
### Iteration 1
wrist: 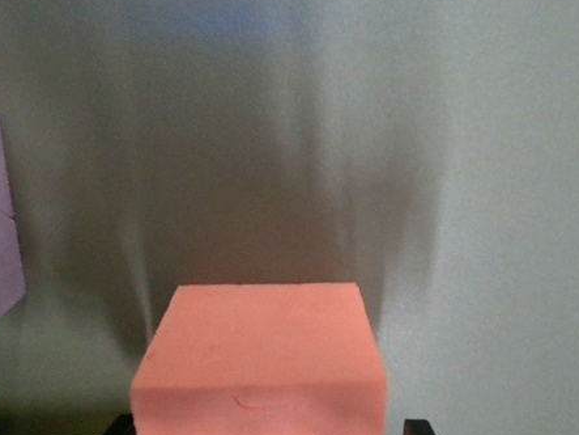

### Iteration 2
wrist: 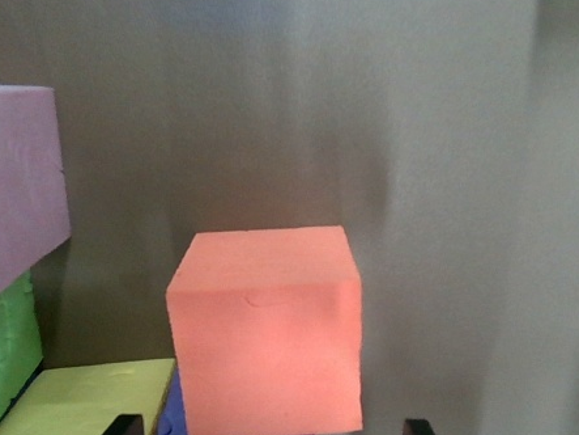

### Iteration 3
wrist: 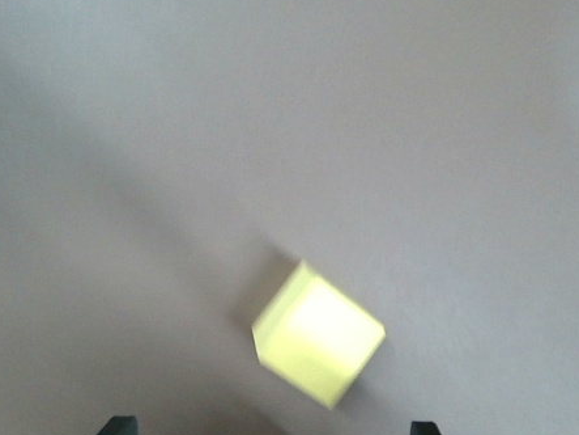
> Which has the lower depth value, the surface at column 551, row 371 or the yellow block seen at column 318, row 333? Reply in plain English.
The nearer to the camera, of the surface at column 551, row 371 and the yellow block seen at column 318, row 333, is the yellow block seen at column 318, row 333.
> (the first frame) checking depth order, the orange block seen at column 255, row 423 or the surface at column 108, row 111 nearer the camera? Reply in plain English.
For the orange block seen at column 255, row 423 versus the surface at column 108, row 111, closer to the camera is the orange block seen at column 255, row 423.
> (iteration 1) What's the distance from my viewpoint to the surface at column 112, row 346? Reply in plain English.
In camera coordinates, the surface at column 112, row 346 has a depth of 7.0 in.
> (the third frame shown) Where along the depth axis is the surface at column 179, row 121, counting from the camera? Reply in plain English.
The surface at column 179, row 121 lies at roughly 14.1 in from the camera.
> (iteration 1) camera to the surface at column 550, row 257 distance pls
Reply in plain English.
The estimated depth of the surface at column 550, row 257 from the camera is 6.8 in.
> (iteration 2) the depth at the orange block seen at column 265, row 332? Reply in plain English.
The orange block seen at column 265, row 332 sits 6.1 in from the camera.
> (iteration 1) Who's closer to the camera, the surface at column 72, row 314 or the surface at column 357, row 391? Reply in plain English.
Of the surface at column 72, row 314 and the surface at column 357, row 391, nearest the camera position is the surface at column 357, row 391.
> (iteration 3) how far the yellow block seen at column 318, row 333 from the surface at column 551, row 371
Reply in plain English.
Going straight from the yellow block seen at column 318, row 333 to the surface at column 551, row 371 covers 9.1 in.
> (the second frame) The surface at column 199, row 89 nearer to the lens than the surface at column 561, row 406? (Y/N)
Y
